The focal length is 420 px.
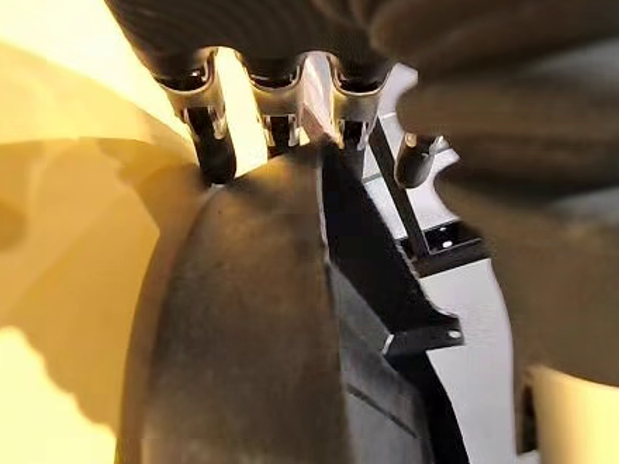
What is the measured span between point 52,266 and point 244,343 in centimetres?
5.7

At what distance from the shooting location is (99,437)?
0.11m

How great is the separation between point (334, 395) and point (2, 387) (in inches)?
2.82

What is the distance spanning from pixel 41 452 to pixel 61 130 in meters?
0.09

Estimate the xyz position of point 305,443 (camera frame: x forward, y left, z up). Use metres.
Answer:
(0.079, 0.001, -0.040)

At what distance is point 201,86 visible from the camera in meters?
0.12

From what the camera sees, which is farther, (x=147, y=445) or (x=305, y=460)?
(x=147, y=445)

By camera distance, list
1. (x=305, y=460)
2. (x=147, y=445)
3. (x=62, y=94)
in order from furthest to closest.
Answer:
(x=62, y=94)
(x=147, y=445)
(x=305, y=460)

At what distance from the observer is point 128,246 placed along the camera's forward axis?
14.2 cm

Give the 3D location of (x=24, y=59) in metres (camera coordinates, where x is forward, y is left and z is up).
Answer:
(0.130, 0.083, 0.050)

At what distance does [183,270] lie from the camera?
0.12 m

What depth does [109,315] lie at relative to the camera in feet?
0.41

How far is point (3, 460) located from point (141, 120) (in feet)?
0.41

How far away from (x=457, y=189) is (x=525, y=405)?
34 millimetres

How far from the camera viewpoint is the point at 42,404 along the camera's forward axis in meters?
0.10

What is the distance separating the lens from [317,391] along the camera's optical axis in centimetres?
8.1

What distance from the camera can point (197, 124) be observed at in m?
0.14

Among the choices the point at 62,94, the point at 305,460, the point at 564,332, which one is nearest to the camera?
the point at 564,332

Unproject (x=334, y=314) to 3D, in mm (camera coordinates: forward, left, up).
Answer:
(88, -5, -17)

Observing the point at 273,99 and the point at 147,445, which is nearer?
the point at 147,445

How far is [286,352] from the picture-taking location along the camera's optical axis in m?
0.09

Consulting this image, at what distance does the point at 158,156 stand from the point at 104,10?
0.06 m

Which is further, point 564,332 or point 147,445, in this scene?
point 147,445
